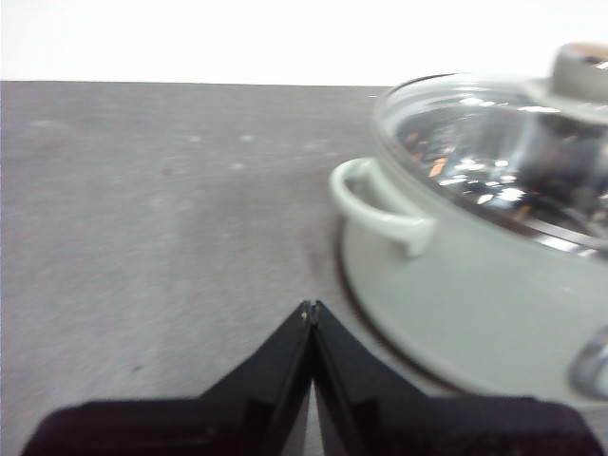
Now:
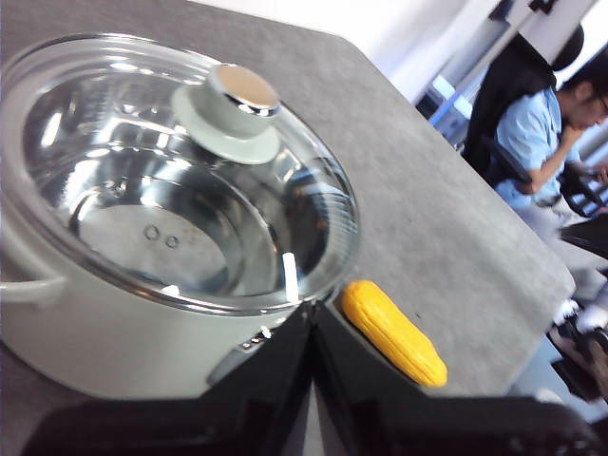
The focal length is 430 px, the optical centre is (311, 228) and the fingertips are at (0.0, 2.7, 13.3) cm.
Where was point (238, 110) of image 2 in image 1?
[596, 69]
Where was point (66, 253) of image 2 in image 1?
[438, 190]
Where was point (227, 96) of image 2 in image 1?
[584, 61]
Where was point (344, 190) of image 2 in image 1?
out of view
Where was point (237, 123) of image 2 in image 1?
[594, 84]
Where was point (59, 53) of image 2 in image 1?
[414, 93]
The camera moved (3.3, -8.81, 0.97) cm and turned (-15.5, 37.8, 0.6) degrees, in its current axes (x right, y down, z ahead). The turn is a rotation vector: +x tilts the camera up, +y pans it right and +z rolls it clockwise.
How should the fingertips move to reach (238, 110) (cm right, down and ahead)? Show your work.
Match in image 1: (596, 69)
Lens distortion: small
Corrected for the turn = (596, 69) rotated by (15.5, -37.8, -0.6) degrees = (289, -41)
Shift in y = -41 - 110 = -151 px
Pixels from centre = -41 - 228 = -269 px
Depth = (focal length · move down - pixels from centre · move ahead) / shift = (430 · (-8.81) - (-269) · 0.97) / (-151) = (-3788.3 - (-260.93)) / (-151) = -3527.37 / (-151) = 23.4 cm
Right of the camera = (x - centre x) · depth / focal length = (238 - 311) · 23.4 / 430 = -4.0 cm
Down from the camera = (y - centre y) · depth / focal length = (110 - 228) · 23.4 / 430 = -6.4 cm
Offset = (right, down, depth) - fingertips = (-4.0, -6.4, 23.4) - (0.0, 2.7, 13.3) = (-4.0, -9.1, 10.1) cm
Between the fingers? no
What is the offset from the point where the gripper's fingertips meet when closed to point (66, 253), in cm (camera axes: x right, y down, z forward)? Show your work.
Match in image 1: (438, 190)
Lens distortion: small
Corrected for the turn = (438, 190) rotated by (15.5, -37.8, -0.6) degrees = (138, 59)
Shift in y = 59 - 253 = -194 px
Pixels from centre = 59 - 228 = -169 px
Depth = (focal length · move down - pixels from centre · move ahead) / shift = (430 · (-8.81) - (-169) · 0.97) / (-194) = (-3788.3 - (-163.93)) / (-194) = -3624.37 / (-194) = 18.7 cm
Right of the camera ≈ -10.5 cm
Down from the camera ≈ 1.1 cm
Offset = (right, down, depth) - fingertips = (-10.5, 1.1, 18.7) - (0.0, 2.7, 13.3) = (-10.5, -1.6, 5.4) cm
Between the fingers? no
